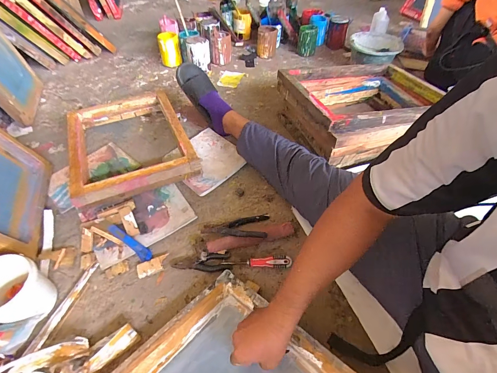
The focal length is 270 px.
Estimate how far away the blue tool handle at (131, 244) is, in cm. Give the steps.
Edge pixels: (111, 224), (150, 259)
Actual size ≈ 13.9 cm
Apparent size = √((150 − 111)² + (259 − 224)²) = 52 px
Depth = focal length × actual size ÷ apparent size = 270 × 13.9 ÷ 52 = 72.2 cm
